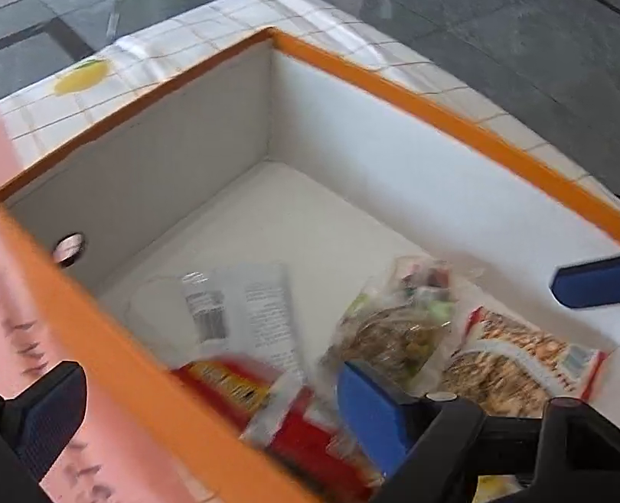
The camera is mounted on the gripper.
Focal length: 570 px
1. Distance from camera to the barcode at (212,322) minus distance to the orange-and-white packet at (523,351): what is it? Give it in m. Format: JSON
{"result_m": 0.049}
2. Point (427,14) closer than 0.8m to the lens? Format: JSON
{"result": false}
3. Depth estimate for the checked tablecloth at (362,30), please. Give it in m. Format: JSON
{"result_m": 0.561}
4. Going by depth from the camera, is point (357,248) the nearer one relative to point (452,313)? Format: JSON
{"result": false}
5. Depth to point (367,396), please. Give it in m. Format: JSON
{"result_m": 0.123}
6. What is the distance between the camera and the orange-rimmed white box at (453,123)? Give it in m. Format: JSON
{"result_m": 0.306}
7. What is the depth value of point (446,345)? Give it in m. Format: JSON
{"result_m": 0.292}
